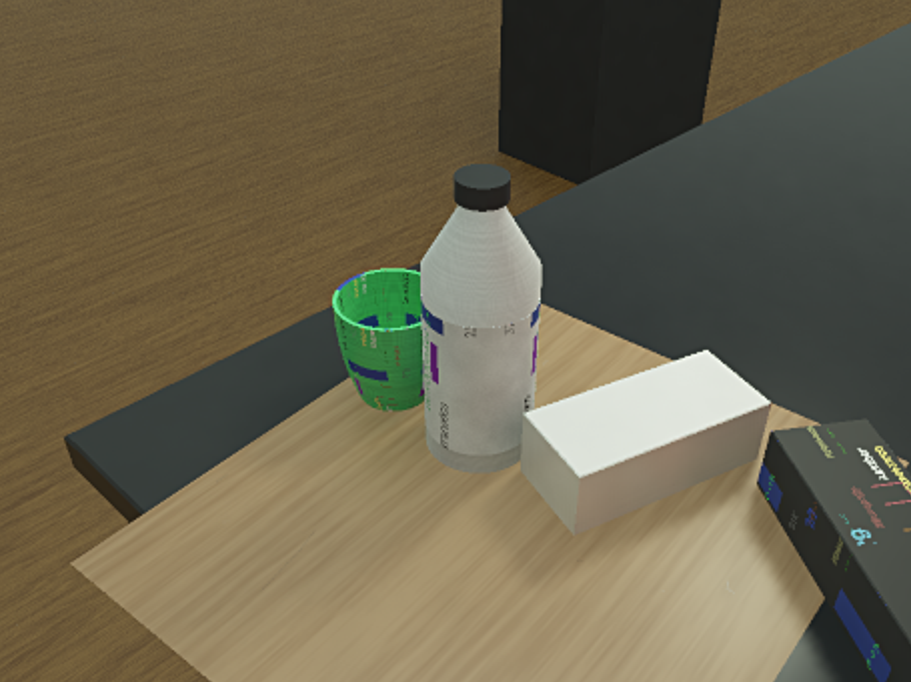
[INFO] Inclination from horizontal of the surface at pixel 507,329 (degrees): 90
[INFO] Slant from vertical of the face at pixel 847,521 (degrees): 89
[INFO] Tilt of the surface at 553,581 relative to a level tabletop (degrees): 0
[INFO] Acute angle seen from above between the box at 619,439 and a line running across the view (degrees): 27
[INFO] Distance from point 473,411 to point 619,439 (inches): 3
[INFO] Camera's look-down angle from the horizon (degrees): 36
